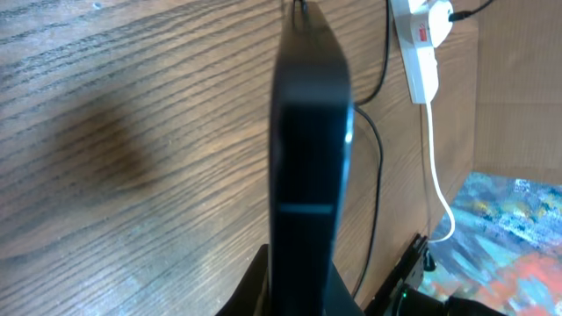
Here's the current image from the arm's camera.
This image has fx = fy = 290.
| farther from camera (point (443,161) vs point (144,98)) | point (443,161) |
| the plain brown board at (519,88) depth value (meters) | 0.693 |
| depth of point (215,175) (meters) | 0.228 |
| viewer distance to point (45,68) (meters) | 0.148 |
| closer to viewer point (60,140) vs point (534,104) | point (60,140) |
